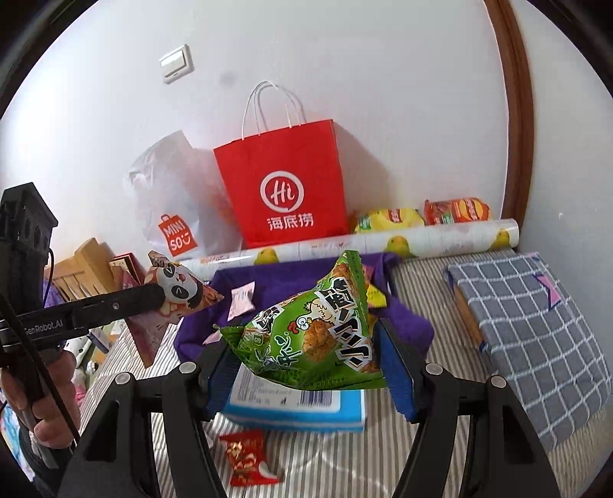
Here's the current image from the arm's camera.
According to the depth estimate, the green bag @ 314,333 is 86mm from the camera.
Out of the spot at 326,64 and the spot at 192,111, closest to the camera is the spot at 326,64.
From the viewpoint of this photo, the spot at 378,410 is 222mm away.
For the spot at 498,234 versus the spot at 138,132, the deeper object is the spot at 138,132.
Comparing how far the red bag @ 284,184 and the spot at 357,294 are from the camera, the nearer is the spot at 357,294.
